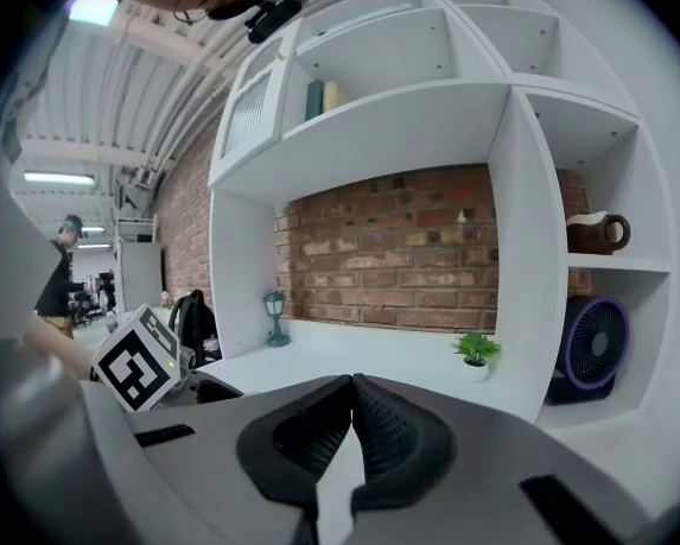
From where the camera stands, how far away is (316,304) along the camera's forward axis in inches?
26.93

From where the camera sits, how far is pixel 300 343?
2.011 feet

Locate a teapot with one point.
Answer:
(595, 233)

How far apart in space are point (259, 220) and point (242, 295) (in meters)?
0.272

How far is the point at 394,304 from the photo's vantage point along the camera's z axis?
54.0 centimetres

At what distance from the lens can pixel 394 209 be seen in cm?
53.2

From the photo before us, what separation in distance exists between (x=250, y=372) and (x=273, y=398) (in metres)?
0.467

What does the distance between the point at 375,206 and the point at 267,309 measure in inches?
20.04

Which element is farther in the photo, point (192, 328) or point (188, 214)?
point (188, 214)

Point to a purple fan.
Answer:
(595, 343)

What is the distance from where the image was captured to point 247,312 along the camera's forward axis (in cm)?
56.7

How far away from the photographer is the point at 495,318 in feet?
1.304

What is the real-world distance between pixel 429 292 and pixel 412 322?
0.346 feet

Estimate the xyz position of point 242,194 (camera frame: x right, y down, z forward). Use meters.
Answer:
(-0.324, -0.262, 0.536)

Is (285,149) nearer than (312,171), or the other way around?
(285,149)

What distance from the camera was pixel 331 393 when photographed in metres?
0.082

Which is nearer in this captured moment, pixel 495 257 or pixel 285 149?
pixel 285 149

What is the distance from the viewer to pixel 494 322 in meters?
0.399

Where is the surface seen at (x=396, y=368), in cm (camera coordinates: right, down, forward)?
(14.3, 24.3, 40.4)
